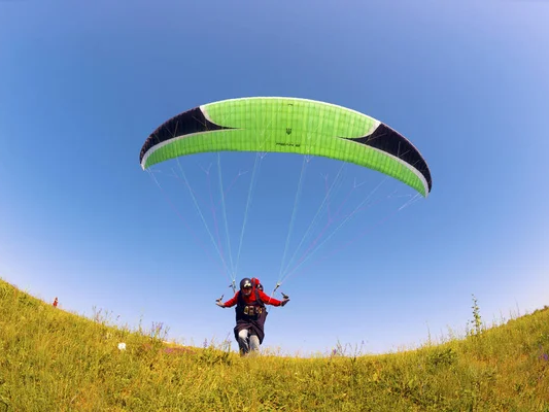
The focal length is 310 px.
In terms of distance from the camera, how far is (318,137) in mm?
12119

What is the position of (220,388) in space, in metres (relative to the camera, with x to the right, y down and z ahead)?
(-0.68, 2.31, 3.94)

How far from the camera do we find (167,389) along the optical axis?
11.9 ft

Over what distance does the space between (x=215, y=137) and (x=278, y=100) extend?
9.86 ft

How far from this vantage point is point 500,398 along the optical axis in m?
3.58

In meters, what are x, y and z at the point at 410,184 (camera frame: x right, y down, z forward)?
(6.01, -0.98, 13.54)

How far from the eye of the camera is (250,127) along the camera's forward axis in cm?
1195

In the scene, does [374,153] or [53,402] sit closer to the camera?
[53,402]

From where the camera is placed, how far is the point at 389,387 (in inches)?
160

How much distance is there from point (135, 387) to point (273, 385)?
5.71ft

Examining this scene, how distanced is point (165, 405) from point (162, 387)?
0.30 metres

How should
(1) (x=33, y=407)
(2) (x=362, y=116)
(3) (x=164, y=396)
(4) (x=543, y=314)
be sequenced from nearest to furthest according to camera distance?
(1) (x=33, y=407), (3) (x=164, y=396), (4) (x=543, y=314), (2) (x=362, y=116)

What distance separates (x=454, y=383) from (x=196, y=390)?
3.24m

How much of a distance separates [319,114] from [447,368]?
9.14 meters

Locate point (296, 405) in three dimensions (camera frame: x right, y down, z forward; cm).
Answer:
(27, 244, 380)

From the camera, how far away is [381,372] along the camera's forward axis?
4513mm

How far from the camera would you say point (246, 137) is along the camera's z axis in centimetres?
1225

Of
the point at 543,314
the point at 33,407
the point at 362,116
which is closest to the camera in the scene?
the point at 33,407

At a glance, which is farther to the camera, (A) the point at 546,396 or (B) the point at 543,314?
(B) the point at 543,314

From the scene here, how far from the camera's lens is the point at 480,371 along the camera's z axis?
427 cm

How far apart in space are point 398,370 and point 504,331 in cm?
398

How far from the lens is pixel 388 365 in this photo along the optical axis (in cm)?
486
